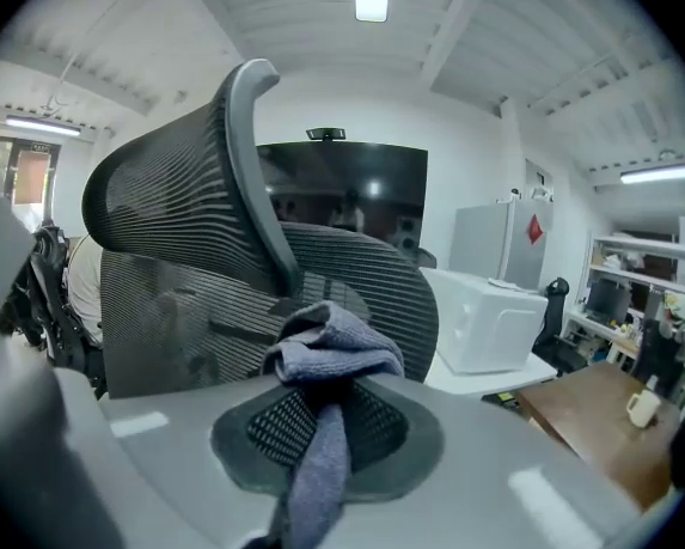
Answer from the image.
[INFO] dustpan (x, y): no dustpan visible
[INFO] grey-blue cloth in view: yep
